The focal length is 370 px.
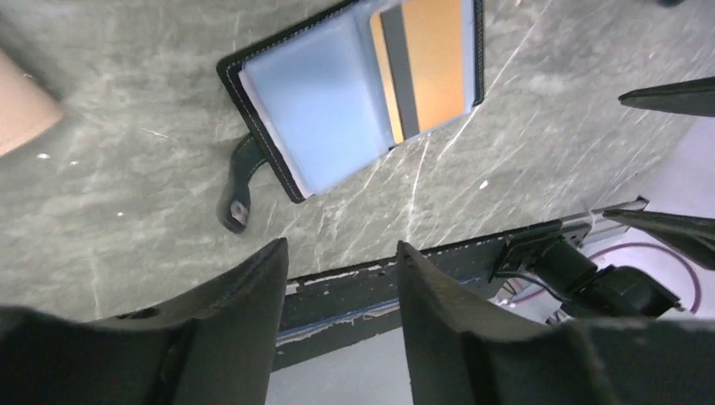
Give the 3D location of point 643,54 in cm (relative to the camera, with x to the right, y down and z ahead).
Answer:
(28.3, -14.8, 35.4)

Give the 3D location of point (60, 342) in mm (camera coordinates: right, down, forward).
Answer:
(-32, 15, 38)

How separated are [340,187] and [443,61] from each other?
10.7cm

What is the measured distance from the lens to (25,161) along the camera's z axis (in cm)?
16.1

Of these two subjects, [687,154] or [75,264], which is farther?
[687,154]

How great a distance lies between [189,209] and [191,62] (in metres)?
0.09

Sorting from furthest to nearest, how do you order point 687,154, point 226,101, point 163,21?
point 687,154
point 226,101
point 163,21

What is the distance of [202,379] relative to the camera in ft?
0.22

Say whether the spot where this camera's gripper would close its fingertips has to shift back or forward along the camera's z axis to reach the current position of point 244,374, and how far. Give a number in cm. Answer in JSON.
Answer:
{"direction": "back", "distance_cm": 5.9}

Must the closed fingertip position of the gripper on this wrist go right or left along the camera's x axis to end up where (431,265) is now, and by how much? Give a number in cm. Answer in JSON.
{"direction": "right", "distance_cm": 2.9}

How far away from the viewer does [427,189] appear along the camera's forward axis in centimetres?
31.4

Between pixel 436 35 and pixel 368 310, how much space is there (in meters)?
0.27

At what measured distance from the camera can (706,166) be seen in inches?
22.37

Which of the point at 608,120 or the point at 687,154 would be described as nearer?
the point at 608,120

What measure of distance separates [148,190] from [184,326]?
0.16m

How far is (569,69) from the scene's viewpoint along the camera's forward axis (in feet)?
1.02

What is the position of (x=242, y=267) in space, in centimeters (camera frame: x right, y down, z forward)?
(-3.4, 1.9, 10.9)

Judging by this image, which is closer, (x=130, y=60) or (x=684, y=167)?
(x=130, y=60)

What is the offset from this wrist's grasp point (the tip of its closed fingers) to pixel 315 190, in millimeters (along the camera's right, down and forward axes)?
(-21, -27, 90)

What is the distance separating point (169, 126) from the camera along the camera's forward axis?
182 mm

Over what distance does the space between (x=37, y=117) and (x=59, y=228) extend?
7.2cm

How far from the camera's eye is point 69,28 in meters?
0.14

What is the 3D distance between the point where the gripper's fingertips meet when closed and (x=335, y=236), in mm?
142

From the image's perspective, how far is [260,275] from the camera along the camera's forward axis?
10.4 centimetres

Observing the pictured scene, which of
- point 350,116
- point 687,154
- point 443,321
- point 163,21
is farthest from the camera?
point 687,154

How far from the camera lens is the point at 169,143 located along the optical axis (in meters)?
0.19

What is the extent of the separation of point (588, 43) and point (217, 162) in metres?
0.31
